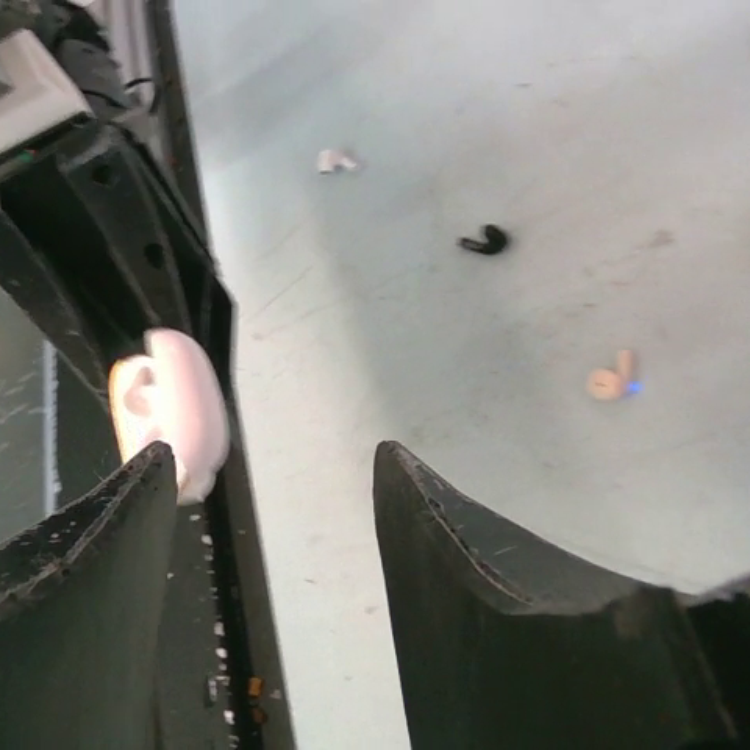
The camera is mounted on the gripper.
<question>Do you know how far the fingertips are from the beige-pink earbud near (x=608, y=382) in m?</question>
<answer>About 0.250 m</answer>
